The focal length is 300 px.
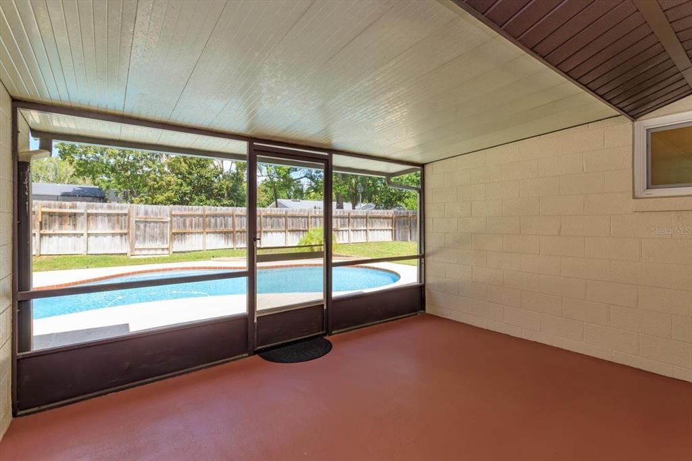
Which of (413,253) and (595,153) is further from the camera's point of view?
(413,253)

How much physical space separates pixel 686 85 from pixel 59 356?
17.8ft

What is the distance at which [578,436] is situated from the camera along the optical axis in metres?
1.98

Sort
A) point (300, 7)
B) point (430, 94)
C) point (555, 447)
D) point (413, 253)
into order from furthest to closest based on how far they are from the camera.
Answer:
point (413, 253)
point (430, 94)
point (555, 447)
point (300, 7)

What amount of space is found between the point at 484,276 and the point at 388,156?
215 centimetres

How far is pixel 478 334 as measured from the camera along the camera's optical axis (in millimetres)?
3934

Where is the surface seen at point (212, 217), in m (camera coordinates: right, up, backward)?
(-1.61, 0.16, -3.66)

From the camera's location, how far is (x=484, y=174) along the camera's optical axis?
162 inches

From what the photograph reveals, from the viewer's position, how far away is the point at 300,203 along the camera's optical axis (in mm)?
3836

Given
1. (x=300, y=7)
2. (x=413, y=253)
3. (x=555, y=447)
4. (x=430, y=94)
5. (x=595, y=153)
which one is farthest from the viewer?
(x=413, y=253)

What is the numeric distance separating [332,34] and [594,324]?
3.70m

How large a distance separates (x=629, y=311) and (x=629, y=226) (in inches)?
32.5

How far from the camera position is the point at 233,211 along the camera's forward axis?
361cm

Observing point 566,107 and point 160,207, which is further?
point 160,207

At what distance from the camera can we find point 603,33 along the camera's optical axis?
5.66 feet

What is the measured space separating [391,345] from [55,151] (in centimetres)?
392

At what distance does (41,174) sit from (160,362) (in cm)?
196

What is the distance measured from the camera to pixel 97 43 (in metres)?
1.61

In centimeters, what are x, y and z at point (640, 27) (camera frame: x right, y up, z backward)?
(164, 113, -169)

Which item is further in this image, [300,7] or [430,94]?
[430,94]

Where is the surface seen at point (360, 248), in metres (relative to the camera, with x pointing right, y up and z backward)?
(0.22, -0.27, -4.53)

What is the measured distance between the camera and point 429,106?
263 centimetres

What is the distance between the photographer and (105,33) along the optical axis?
1.53 meters
